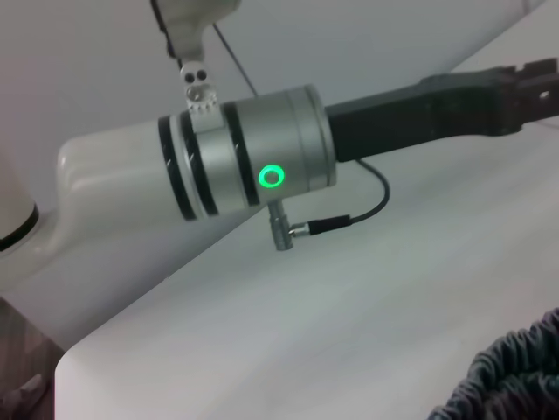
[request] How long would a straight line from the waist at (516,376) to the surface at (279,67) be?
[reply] 0.446 m
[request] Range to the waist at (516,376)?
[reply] 0.351 m
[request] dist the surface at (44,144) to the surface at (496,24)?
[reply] 0.603 m
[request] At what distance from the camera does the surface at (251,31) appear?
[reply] 0.626 m
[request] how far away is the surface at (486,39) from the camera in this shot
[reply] 0.734 m
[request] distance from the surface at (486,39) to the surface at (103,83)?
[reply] 0.508 m
